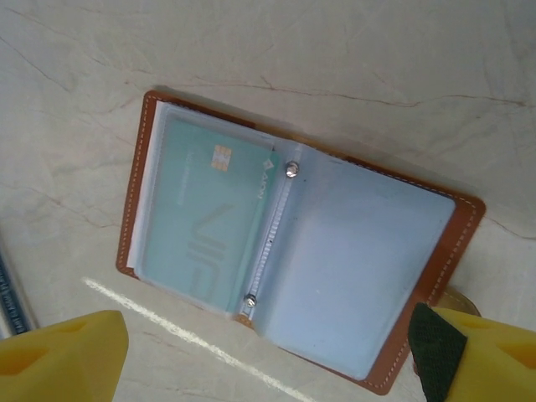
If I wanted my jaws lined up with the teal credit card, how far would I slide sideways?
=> left by 29 mm
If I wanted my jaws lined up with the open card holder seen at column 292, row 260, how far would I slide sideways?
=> right by 11 mm
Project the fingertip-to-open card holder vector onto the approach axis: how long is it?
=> about 56 mm
